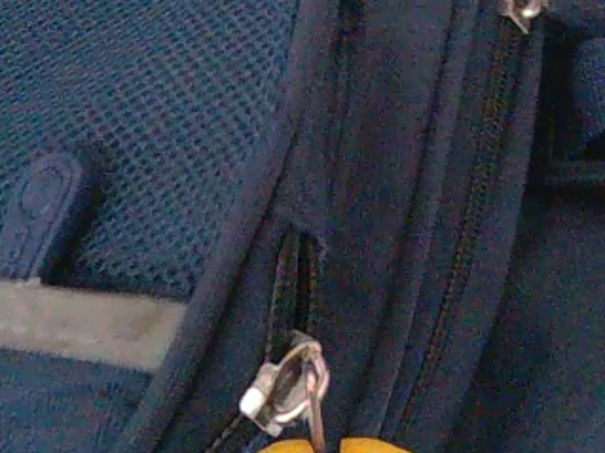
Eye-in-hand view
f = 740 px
Question: Tell me how far into the scene point (80, 414) sits, measured from the camera. Roughly is fine.
Answer: 102mm.

Question: Estimate the distance from the camera to point (448, 46). Roughly is fine.
Answer: 138mm.

Question: How far from point (80, 414) is point (109, 48)? Roughly is fine.
Answer: 60mm.

Question: Give me the direct distance from point (596, 302) to point (118, 82). Roughly is fine.
Answer: 124mm.

Question: What's the camera depth reading for point (109, 48)? Roughly is fine.
Answer: 124mm.

